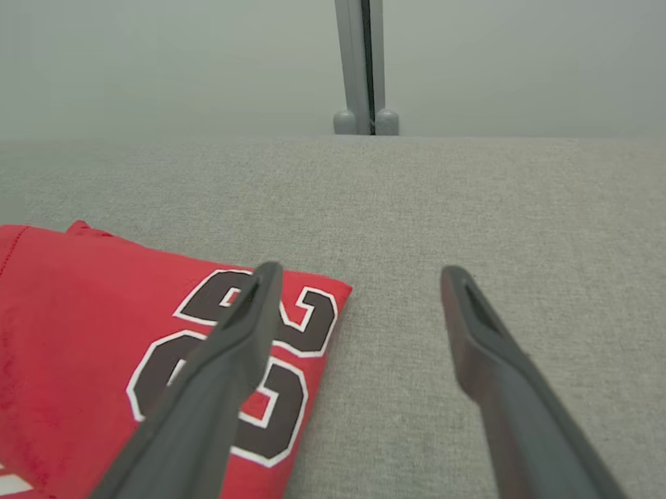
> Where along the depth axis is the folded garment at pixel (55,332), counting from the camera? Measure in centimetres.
21.1 centimetres
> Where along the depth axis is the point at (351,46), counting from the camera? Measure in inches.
23.4 inches
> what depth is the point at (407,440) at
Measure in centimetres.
18.4 centimetres
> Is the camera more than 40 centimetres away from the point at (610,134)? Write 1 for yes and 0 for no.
1
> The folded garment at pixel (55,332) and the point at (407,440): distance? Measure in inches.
7.1 inches
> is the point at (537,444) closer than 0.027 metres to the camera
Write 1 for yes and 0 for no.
0
